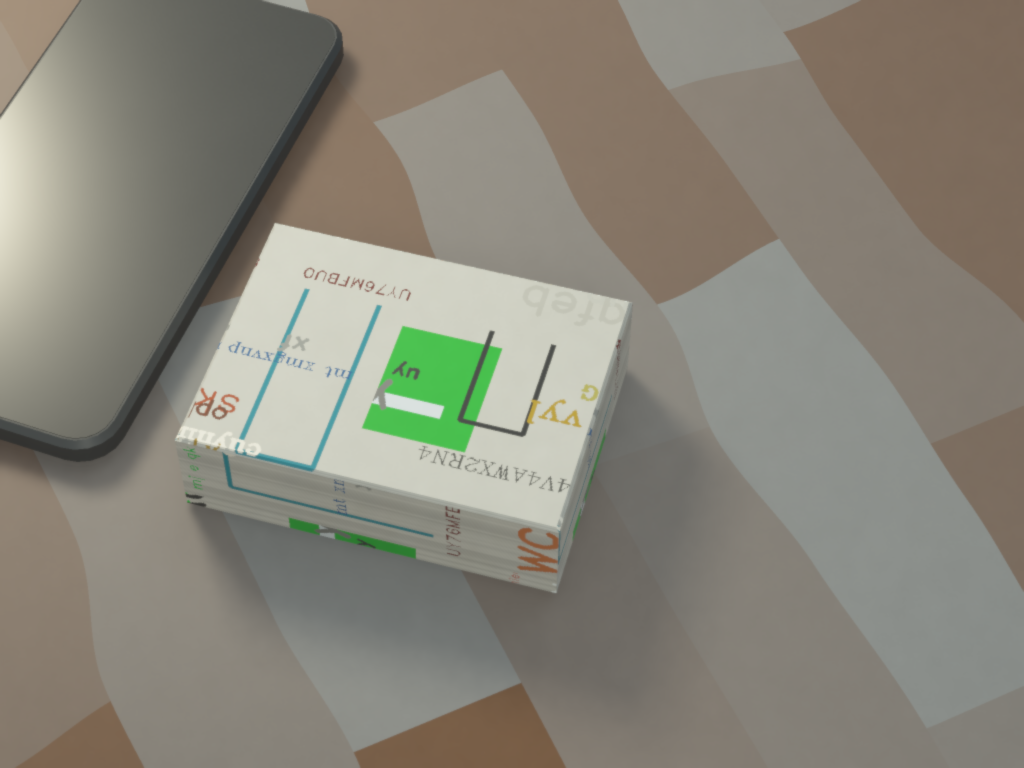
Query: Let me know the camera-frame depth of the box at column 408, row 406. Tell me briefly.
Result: 488 mm, roughly.
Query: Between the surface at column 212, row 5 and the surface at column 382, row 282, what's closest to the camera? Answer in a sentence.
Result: That's the surface at column 382, row 282.
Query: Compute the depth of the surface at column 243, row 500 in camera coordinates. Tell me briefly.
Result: Roughly 495 mm.
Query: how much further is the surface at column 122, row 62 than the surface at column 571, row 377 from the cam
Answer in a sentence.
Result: The gap is 84 mm.
